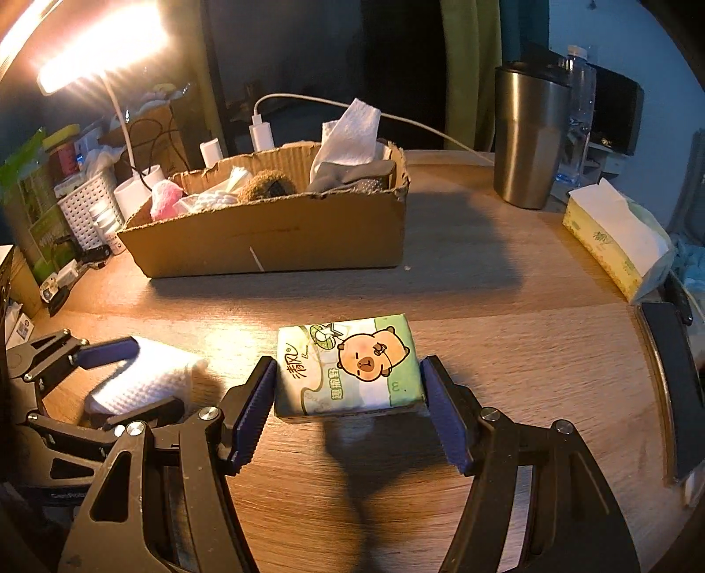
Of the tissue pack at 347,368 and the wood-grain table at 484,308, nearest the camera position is the tissue pack.
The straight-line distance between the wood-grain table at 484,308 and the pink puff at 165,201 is 12 in.
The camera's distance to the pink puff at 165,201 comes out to 9 in.
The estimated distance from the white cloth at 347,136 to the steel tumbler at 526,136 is 7 in.
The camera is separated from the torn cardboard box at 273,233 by 7 in.
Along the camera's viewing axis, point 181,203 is 8 in out.
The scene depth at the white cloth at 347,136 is 9 in.
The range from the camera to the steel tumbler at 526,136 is 8 in.
